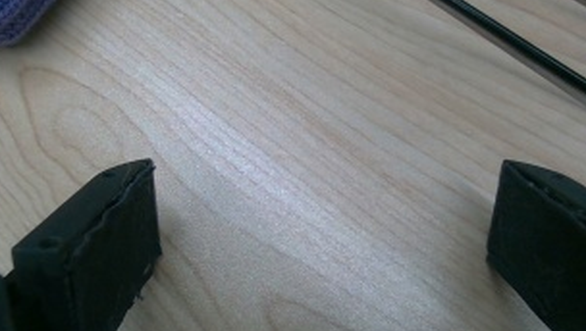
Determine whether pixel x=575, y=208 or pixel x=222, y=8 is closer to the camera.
Pixel x=575, y=208 sits closer.
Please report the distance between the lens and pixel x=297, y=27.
Looks like 127 mm.
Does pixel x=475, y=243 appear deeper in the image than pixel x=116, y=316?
Yes
